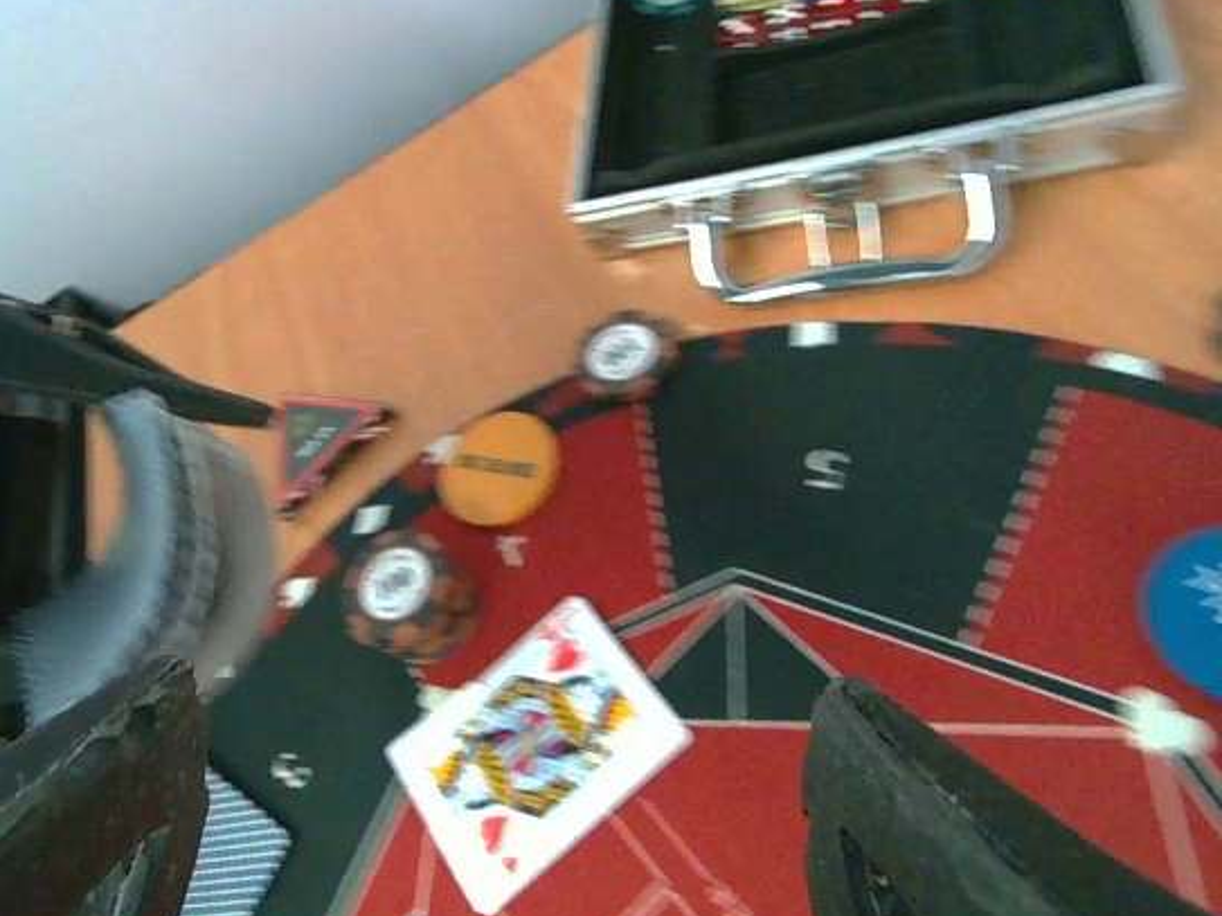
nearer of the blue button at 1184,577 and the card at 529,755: blue button
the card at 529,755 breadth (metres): 0.087
